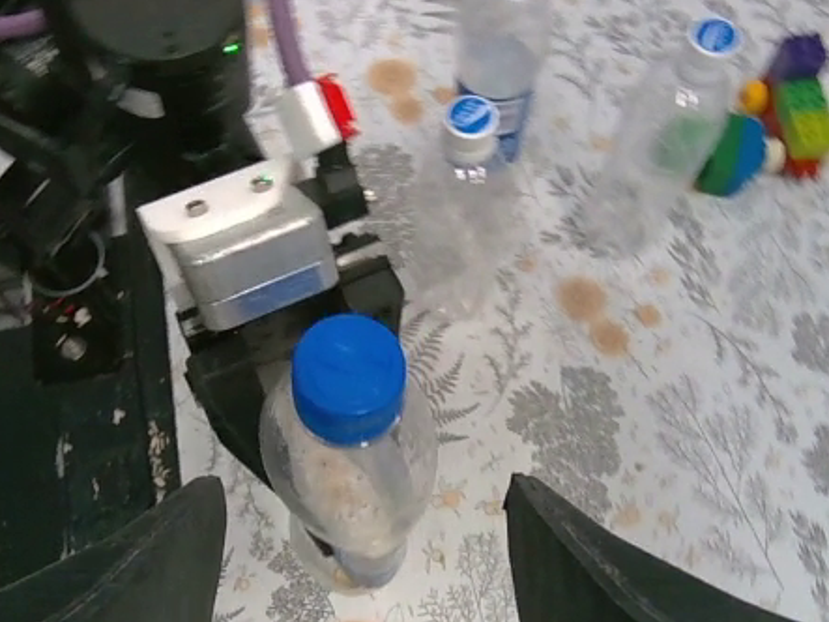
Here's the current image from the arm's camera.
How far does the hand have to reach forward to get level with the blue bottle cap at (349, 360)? About 47 mm
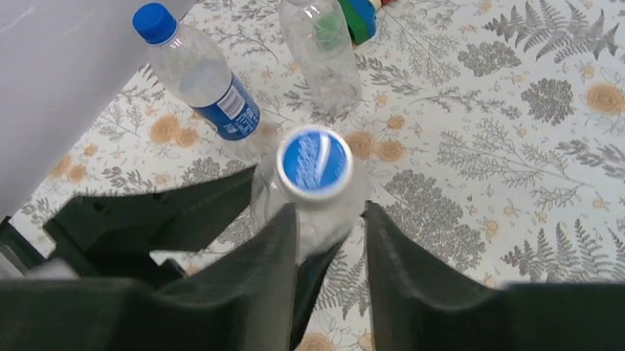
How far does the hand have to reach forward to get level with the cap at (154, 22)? About 208 mm
